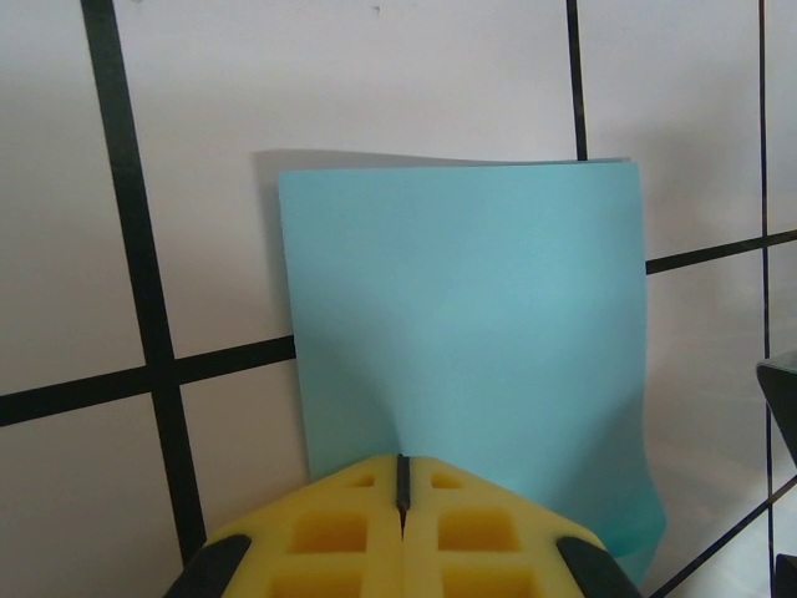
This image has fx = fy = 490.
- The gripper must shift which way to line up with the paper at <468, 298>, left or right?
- Right, as far as I can tell.
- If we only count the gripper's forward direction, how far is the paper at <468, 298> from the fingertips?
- Estimated 24 mm.
